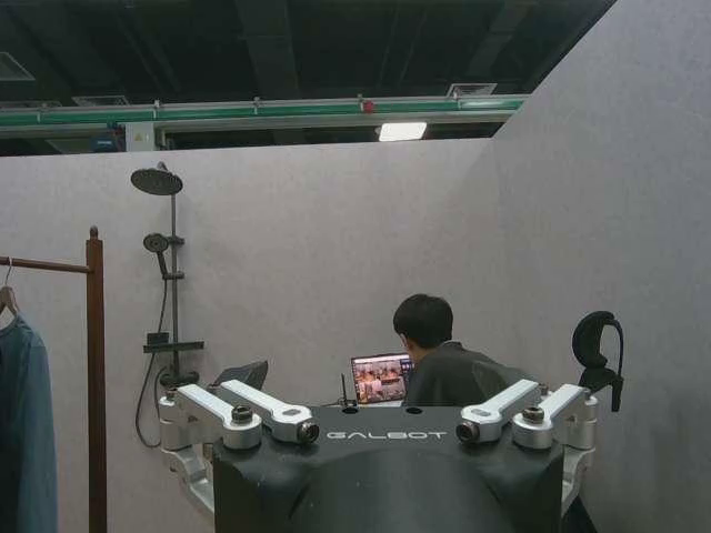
Between the garment @ (x=23, y=432) and the spot at (x=268, y=49), how far is it?
A. 370 cm B. 639 cm
-> A.
Between the spot at (x=23, y=32) and the spot at (x=181, y=233), how far is it?
A. 29 cm B. 289 cm C. 134 cm D. 62 cm
-> B.
Between the spot at (x=496, y=337) and the spot at (x=512, y=351), how far is it?
A. 6 cm B. 12 cm C. 1 cm D. 3 cm
-> B.
Between the spot at (x=366, y=158) and the spot at (x=404, y=166), how far is it?
A. 23 cm B. 86 cm C. 44 cm D. 12 cm
-> A.
Please tell me the depth of the garment @ (x=23, y=432) as seen from the camera.
A. 53 cm B. 99 cm C. 182 cm
-> B.
From this vantage point, how far off is the spot at (x=268, y=49)?
A. 711 cm B. 209 cm C. 1312 cm D. 386 cm
-> D.
